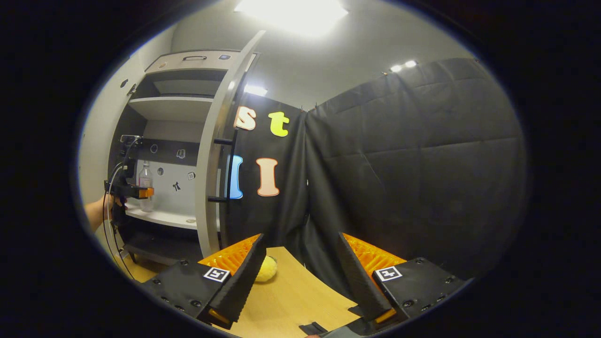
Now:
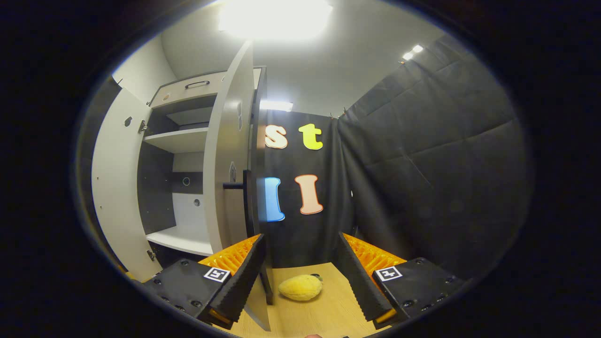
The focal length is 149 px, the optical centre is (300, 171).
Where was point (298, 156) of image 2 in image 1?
[263, 139]
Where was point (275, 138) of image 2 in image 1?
[245, 120]
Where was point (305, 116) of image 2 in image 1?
[278, 104]
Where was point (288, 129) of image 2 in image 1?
[258, 113]
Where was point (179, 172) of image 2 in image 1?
[149, 138]
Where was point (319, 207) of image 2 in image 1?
[276, 191]
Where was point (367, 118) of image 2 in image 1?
[335, 116]
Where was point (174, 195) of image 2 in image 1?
[139, 161]
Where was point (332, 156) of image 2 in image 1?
[295, 145]
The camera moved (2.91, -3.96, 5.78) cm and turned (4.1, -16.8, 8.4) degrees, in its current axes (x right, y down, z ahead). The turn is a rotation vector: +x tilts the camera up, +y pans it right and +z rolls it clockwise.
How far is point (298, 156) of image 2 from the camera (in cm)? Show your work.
Match in image 1: (263, 139)
Lens distortion: too large to triangulate
Depth ≈ 104.0 cm
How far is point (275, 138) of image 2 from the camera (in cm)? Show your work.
Match in image 1: (245, 120)
Lens distortion: too large to triangulate
Depth ≈ 100.5 cm
